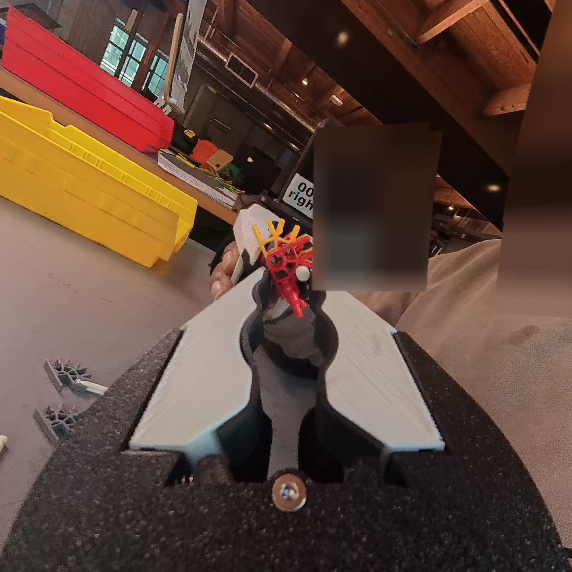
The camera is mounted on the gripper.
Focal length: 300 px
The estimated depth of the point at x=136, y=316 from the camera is 0.35 meters.
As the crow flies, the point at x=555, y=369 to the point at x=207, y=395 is 0.27 meters.
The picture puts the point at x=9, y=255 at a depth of 0.32 meters.
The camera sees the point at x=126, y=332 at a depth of 0.31 meters.
